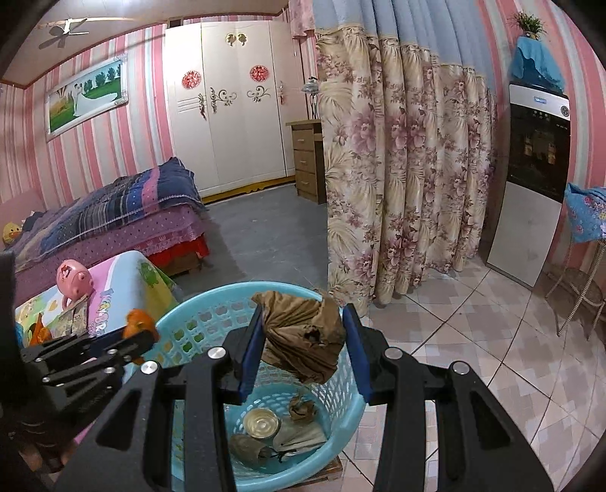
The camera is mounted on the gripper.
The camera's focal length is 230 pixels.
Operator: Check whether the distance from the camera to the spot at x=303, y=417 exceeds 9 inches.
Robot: Yes
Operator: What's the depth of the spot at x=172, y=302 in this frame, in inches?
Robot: 20.4
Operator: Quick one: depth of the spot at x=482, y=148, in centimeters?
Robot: 67.6
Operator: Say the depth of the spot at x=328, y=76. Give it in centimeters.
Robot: 47.3
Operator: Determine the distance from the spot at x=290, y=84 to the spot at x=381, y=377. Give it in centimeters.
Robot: 294.2
